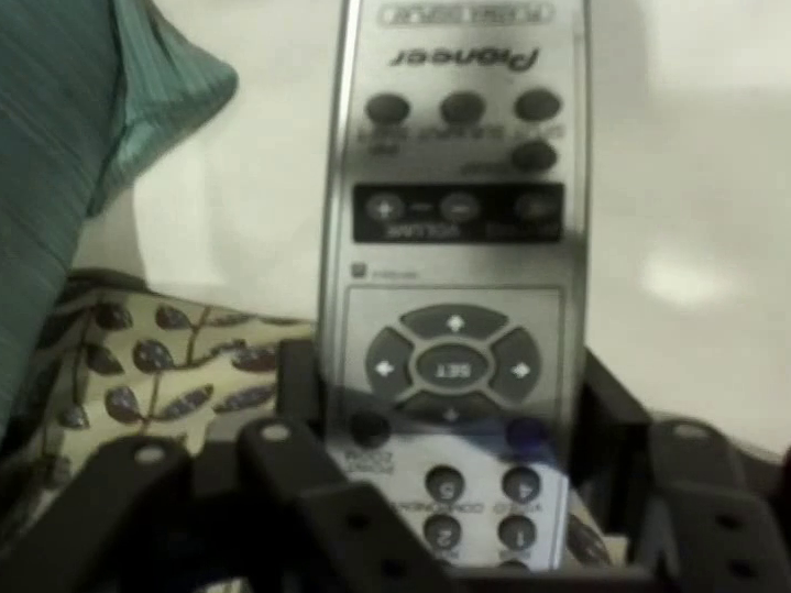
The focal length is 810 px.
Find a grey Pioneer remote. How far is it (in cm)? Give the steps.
Pixel: (453, 285)
Opposite edges: (324, 232), (585, 239)
Size in pixels = sqrt((585 - 324)^2 + (239 - 232)^2) = 261 px
Physical size: about 4.2 cm
Depth = focal length * physical size / size in pixels = 810 * 4.2 / 261 = 13.0 cm
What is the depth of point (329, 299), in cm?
13.8
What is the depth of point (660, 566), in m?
0.098
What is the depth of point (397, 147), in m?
0.131
